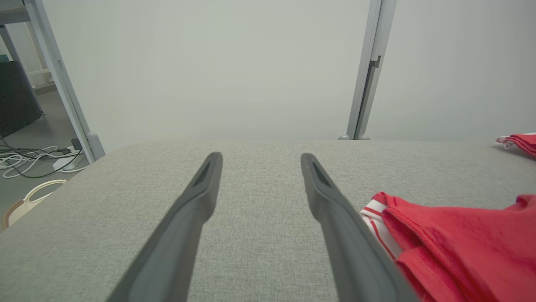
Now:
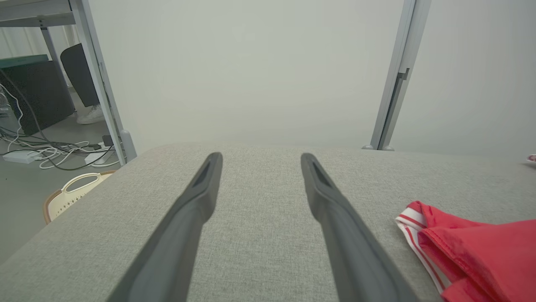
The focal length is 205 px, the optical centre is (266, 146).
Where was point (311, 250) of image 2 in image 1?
[271, 252]
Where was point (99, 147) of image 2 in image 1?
[69, 152]
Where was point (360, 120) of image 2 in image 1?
[336, 110]
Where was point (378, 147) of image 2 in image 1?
[354, 136]
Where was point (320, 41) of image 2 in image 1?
[290, 30]
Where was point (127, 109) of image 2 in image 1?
[91, 110]
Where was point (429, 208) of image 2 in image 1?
[393, 199]
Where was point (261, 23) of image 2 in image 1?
[227, 12]
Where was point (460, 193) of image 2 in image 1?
[429, 180]
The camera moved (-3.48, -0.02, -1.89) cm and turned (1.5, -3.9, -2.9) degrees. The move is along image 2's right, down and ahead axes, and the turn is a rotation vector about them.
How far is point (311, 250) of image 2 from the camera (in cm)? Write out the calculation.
Match in image 1: (271, 252)
Lens distortion: small
Without the rotation = (271, 252) rotated by (-1.5, 3.9, 2.9) degrees = (280, 260)
Shift in x = 280 - 311 = -31 px
Pixels from centre = 280 - 266 = 14 px
Depth = (focal length * move right - pixels from centre * move ahead) / shift = (205 * (-3.48) - 14 * (-1.89)) / (-31) = (-713.4 - (-26.46)) / (-31) = -686.94 / (-31) = 22.2 cm
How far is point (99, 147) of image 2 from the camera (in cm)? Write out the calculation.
Match in image 1: (69, 152)
Lens distortion: too large to triangulate
Depth: about 121.1 cm
